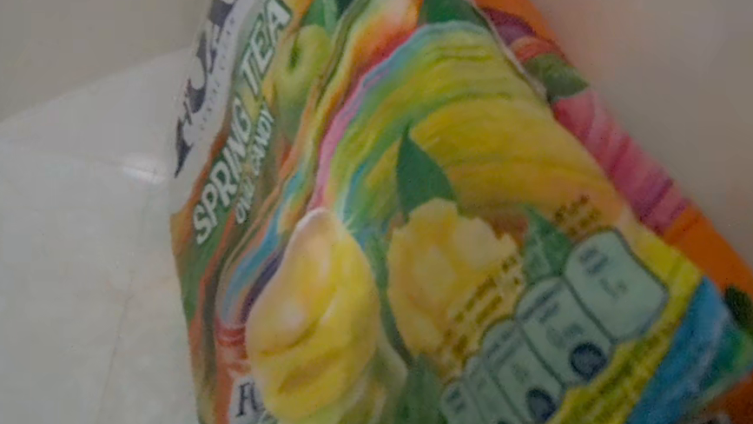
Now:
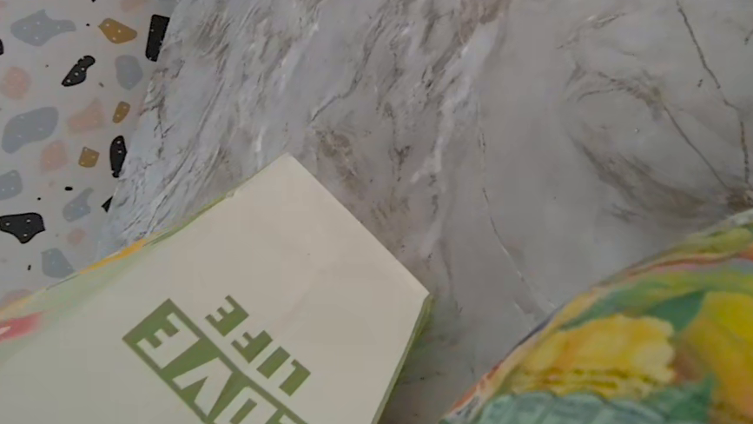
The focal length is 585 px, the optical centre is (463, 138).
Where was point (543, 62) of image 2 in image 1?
out of view
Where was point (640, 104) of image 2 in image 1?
out of view
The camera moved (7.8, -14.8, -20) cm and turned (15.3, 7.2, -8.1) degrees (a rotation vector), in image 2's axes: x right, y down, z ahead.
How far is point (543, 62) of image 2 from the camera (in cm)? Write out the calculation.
Match in image 1: out of view, so can't triangulate
Estimated depth ≈ 33.4 cm
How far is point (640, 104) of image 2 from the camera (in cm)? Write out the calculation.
Match in image 1: out of view, so can't triangulate
Estimated depth ≈ 28.9 cm
